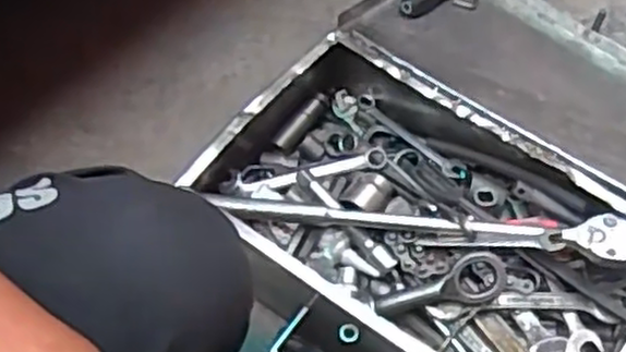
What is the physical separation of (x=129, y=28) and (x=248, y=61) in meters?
0.141

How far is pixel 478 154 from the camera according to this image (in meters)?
0.754

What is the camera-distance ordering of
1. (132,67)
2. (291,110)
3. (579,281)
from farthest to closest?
1. (132,67)
2. (291,110)
3. (579,281)

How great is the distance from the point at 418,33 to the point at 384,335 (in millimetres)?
363

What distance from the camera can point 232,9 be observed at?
98.0cm

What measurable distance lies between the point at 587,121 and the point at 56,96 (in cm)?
57.6

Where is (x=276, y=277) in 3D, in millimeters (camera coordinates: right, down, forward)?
(-30, 85, 654)

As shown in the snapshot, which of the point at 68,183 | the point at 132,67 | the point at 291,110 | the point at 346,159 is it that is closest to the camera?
the point at 68,183

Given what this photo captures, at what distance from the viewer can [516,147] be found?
2.366 ft

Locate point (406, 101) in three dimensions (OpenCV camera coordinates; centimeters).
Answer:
(9.9, -7.8, 81.3)

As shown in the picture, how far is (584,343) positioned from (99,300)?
0.461 meters

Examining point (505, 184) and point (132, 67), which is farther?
point (132, 67)

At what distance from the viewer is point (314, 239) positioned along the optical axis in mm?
718

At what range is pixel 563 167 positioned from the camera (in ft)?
2.294

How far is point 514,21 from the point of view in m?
0.913

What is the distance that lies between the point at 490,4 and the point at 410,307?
0.435m

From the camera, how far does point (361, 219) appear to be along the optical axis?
70.0 cm

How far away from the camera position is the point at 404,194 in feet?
2.424

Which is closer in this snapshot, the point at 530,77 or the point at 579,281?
the point at 579,281

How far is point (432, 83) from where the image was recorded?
0.750 meters

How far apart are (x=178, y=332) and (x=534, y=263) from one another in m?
0.416

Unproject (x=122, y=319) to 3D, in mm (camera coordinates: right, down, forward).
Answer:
(-89, 68, 376)
